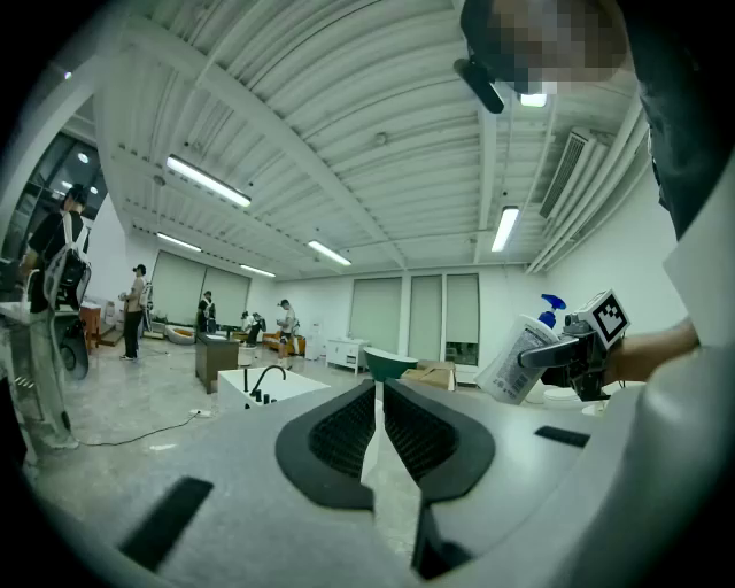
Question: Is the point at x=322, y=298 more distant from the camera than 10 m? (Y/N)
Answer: N

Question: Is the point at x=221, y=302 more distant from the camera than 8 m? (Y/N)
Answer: N

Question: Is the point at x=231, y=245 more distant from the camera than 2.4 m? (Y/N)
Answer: Y

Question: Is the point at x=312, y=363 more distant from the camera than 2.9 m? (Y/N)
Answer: Y

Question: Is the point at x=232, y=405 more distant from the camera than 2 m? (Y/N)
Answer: N

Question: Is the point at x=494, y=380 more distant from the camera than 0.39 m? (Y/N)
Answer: N

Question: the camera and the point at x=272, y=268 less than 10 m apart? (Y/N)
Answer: Y

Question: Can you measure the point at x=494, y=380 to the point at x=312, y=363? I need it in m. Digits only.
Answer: 4.94

